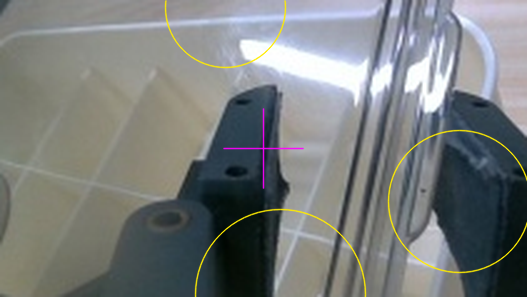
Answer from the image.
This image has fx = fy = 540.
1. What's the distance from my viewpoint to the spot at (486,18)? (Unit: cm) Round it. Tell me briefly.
Looks like 24 centimeters.
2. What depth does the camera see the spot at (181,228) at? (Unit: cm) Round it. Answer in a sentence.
I'd estimate 7 centimeters.
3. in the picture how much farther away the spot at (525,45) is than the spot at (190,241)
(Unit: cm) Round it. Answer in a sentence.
That's about 15 centimeters.
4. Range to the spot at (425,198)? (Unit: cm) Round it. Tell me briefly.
Close to 9 centimeters.
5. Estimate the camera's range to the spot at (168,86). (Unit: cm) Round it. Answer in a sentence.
I'd estimate 22 centimeters.
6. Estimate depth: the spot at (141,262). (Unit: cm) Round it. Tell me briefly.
Looks like 6 centimeters.
